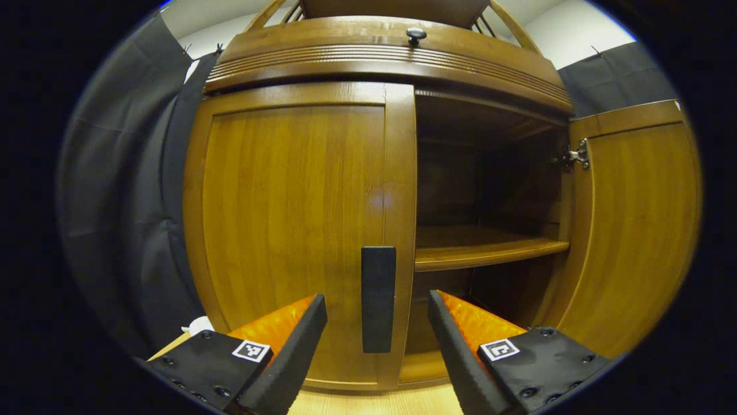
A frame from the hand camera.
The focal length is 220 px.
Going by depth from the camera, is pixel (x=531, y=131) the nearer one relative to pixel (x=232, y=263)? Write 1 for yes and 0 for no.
0

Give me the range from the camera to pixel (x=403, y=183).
Pixel (x=403, y=183) sits about 8.5 inches away.

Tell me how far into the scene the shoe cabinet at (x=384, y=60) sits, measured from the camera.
That's 7.7 inches.

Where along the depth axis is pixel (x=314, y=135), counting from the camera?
Estimated at 8.2 inches.

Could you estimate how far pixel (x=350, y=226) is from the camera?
Its depth is about 8.5 inches.

